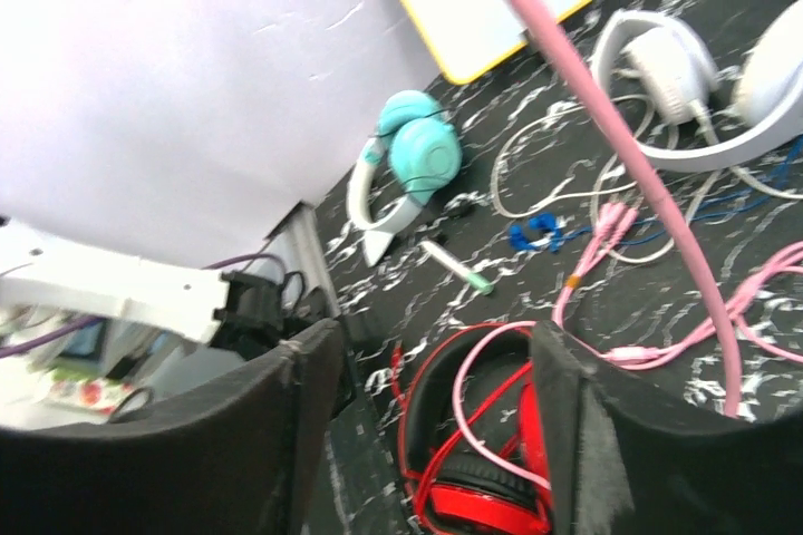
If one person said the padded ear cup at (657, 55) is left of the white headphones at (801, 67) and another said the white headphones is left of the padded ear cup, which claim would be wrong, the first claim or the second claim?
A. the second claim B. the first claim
A
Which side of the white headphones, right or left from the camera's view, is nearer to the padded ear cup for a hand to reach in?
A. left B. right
A
